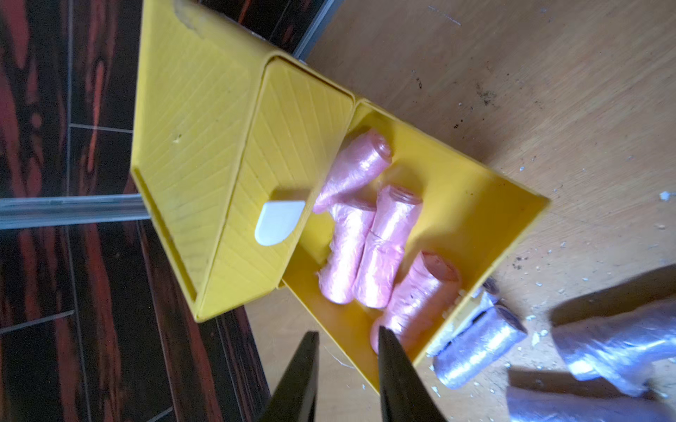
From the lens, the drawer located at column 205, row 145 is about 0.161 m away.
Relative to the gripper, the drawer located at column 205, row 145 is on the left.
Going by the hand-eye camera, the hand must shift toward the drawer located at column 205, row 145 up.
